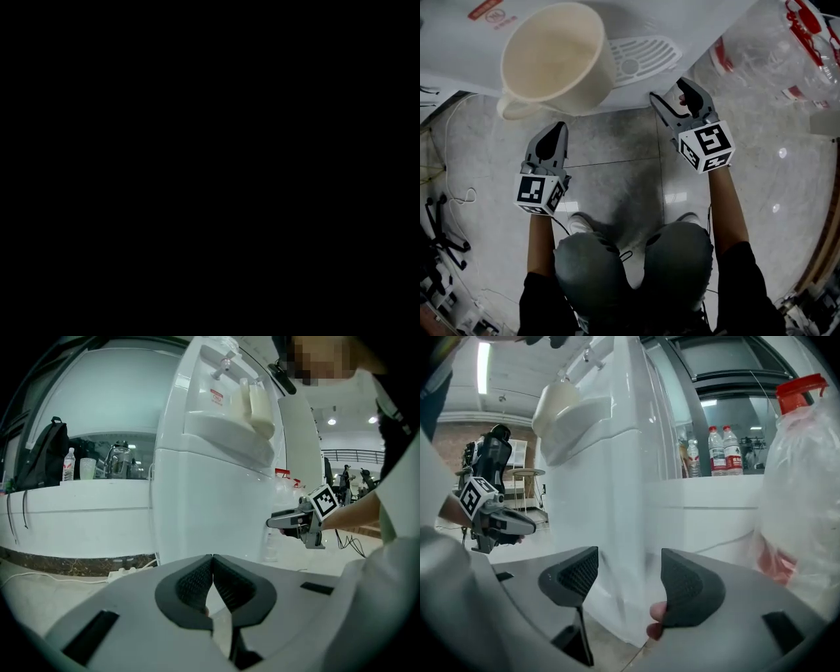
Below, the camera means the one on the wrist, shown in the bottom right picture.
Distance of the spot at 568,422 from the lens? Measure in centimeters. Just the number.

10.0

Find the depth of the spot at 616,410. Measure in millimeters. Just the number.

83

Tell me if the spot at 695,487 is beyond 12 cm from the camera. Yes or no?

Yes

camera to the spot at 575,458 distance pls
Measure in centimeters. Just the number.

12.9

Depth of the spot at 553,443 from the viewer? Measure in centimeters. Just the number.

13.5

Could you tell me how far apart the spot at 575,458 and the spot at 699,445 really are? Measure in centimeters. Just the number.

59.3

